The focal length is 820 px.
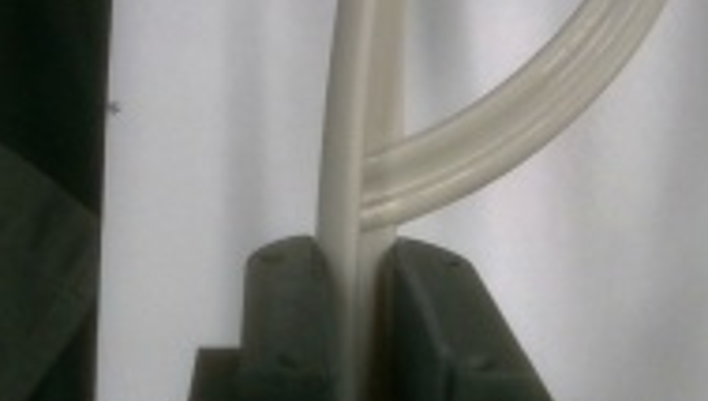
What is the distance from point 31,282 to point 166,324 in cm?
9.0

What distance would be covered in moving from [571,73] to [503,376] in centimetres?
3.5

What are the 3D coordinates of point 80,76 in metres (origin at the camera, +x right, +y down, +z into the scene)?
(-0.096, -0.043, 0.281)

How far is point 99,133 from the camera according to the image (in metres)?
0.200

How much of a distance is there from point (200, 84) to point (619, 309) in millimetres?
111

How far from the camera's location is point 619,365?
0.182 metres

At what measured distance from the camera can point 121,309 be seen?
187 mm

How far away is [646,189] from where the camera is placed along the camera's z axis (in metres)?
0.192

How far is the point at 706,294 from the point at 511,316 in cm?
4.2

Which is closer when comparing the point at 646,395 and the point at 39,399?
the point at 646,395

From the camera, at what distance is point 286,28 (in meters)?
0.205

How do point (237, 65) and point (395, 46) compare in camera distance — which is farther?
point (237, 65)

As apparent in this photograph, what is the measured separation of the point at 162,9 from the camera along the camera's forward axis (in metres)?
0.207

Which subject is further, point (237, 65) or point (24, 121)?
point (24, 121)

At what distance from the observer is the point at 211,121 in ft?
0.653

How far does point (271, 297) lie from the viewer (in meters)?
0.083

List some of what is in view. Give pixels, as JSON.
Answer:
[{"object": "hanger", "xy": [365, 43]}]

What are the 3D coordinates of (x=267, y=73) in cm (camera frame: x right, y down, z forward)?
(-2.2, -3.1, 20.2)
